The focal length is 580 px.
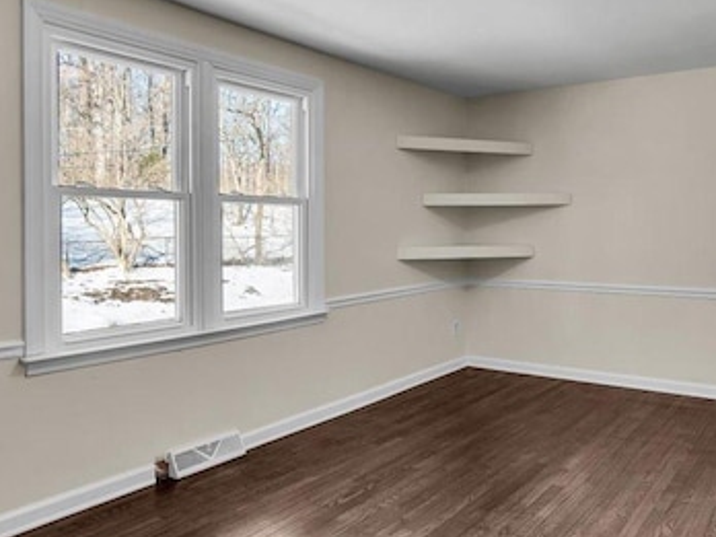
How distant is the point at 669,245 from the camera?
12.9ft

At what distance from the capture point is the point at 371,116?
4.27m

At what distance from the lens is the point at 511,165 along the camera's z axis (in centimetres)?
481

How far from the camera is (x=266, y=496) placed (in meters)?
2.89

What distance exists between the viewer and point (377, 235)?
4363 millimetres

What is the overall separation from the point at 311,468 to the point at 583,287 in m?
2.53

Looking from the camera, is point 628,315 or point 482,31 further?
point 628,315

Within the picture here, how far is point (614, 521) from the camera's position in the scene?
2320mm

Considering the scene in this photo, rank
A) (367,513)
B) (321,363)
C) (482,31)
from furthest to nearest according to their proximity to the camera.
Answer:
1. (321,363)
2. (482,31)
3. (367,513)

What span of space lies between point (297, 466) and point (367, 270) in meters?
1.52

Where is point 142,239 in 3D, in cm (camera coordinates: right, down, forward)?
(-102, -15, 318)

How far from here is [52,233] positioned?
2.82 metres

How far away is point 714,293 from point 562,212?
1325 mm

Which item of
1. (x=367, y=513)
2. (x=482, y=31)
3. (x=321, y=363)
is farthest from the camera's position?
(x=321, y=363)

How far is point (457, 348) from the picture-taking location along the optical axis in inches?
201

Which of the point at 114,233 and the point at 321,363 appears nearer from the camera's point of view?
the point at 114,233

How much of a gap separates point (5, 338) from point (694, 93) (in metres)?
4.22

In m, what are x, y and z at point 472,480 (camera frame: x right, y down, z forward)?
(0.58, 1.04, 2.84)

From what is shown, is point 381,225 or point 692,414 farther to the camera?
point 381,225

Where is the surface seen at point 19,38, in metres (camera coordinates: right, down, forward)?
(-1.35, -0.95, 2.72)

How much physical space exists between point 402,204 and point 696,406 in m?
2.59

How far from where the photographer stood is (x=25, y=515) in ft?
9.03

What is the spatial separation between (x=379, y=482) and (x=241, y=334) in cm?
118
